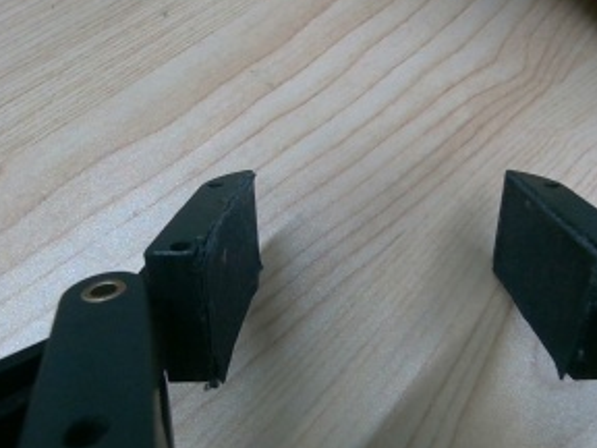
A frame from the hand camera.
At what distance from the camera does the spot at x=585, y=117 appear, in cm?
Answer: It's about 11.7 cm away.
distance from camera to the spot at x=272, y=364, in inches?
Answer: I'd say 3.9 in.
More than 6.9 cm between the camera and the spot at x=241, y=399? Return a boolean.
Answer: True
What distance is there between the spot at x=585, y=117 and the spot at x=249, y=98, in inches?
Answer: Looks like 3.7 in.
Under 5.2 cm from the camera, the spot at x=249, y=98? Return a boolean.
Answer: False
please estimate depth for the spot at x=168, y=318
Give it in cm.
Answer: It's 6.4 cm away.
